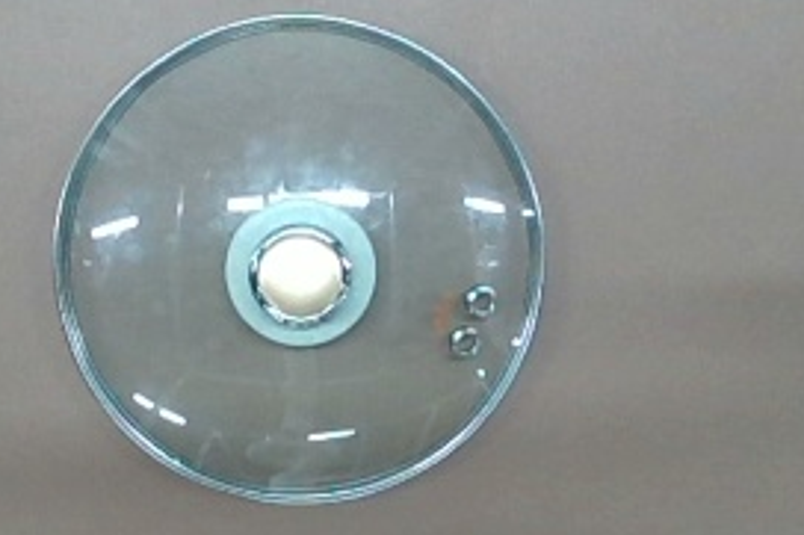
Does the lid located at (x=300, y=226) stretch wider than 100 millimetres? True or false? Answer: true
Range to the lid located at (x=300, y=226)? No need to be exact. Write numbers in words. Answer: five hundred twenty-seven millimetres
